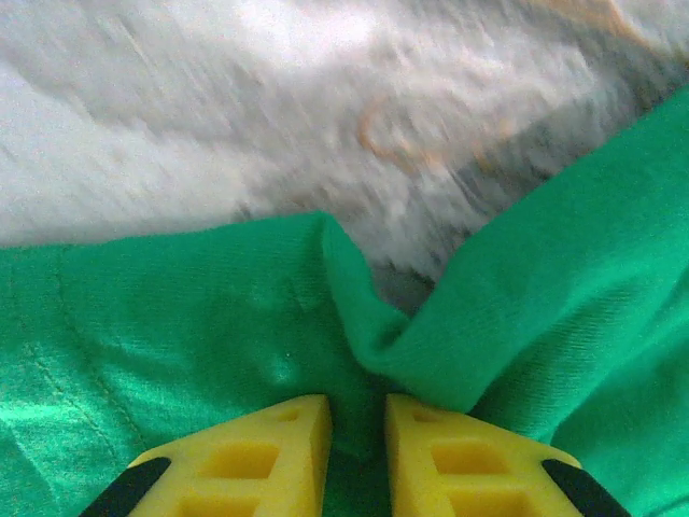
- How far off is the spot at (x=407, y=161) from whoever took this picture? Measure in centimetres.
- 8 cm
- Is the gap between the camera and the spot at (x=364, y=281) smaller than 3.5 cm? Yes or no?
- no
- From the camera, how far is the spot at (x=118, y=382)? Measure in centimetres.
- 8 cm
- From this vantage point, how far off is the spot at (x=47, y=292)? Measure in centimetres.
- 8 cm
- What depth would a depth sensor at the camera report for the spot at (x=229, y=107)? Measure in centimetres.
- 7 cm
